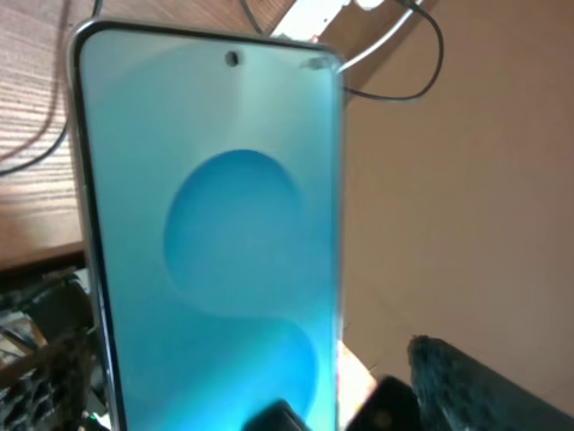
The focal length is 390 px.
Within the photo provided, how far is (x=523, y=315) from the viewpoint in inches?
29.21

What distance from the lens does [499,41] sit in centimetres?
68.8

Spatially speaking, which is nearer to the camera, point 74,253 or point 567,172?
point 74,253

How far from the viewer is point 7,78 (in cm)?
23.4

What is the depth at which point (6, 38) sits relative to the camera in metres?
0.216

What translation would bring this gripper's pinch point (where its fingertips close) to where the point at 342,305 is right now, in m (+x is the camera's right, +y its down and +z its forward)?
(0.129, 0.166, 0.774)

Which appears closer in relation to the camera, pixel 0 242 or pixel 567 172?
pixel 0 242

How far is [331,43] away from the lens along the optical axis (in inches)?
21.35

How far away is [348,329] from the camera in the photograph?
0.872 m

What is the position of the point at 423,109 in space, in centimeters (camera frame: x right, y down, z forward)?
(25.6, -19.9, 74.8)

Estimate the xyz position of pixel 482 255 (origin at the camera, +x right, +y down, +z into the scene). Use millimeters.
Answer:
(364, 75, 750)

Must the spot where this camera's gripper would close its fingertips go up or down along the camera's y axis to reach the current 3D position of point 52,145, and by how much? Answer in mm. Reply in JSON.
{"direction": "up", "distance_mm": 92}

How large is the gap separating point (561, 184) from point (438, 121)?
22.9 centimetres

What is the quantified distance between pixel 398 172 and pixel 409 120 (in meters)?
0.102

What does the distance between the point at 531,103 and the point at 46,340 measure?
31.72 inches

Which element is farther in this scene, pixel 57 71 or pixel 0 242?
pixel 0 242

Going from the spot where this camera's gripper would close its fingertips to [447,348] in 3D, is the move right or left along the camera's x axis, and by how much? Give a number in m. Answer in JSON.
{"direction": "right", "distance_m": 0.043}

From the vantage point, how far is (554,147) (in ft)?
2.242

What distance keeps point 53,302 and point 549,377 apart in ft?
2.747

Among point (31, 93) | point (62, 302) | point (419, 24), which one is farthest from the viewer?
point (419, 24)

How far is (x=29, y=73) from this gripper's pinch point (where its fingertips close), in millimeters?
254

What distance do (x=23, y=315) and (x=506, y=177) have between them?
0.769 metres

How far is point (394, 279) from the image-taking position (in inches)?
32.18

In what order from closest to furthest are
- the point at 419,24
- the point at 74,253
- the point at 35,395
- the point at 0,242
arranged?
the point at 35,395
the point at 0,242
the point at 74,253
the point at 419,24

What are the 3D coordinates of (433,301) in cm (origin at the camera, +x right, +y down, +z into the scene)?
(29.1, 17.1, 79.5)

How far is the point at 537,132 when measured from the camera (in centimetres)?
68.8

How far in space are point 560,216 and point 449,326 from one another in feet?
0.923
